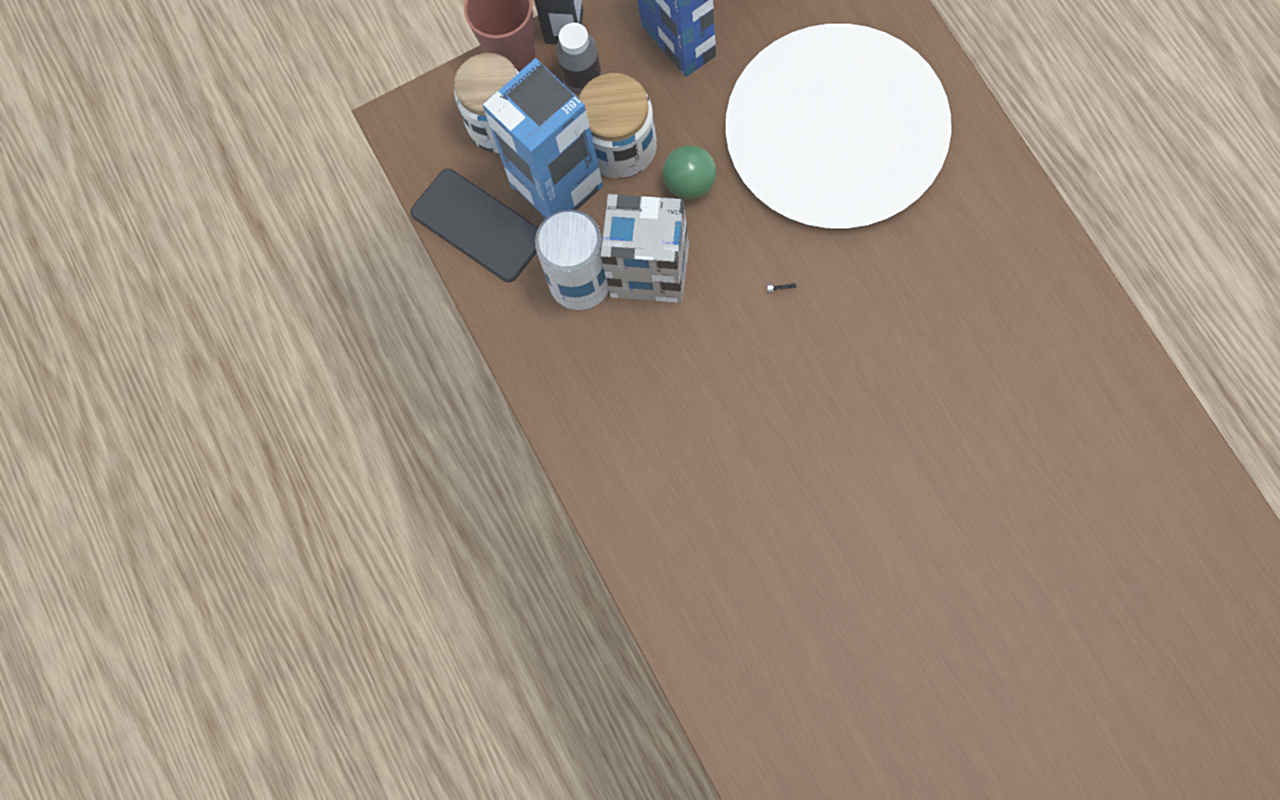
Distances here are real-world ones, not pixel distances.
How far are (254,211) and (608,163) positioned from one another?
91.4cm

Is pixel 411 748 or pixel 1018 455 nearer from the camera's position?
pixel 1018 455

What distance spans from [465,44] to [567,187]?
0.903m

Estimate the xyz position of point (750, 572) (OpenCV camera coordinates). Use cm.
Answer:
(11.1, 17.3, 170.4)

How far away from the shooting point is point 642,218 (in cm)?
169.1

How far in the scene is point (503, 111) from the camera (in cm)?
165.0

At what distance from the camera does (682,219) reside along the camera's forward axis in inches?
67.01

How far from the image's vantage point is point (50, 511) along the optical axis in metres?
2.421

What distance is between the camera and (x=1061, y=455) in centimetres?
171.6

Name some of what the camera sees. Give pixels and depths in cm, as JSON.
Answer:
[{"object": "ball", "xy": [689, 172], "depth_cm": 177.4}, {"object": "plate", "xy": [838, 125], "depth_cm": 183.2}]

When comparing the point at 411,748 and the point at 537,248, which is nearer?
the point at 537,248

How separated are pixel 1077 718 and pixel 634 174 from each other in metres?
0.720

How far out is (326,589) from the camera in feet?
7.744

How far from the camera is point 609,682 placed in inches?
90.40

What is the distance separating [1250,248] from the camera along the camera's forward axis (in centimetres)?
240.7

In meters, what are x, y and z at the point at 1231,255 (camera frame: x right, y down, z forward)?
(0.835, -0.204, 2.406)

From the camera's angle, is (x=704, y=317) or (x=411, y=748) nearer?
(x=704, y=317)

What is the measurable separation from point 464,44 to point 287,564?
2.720 ft
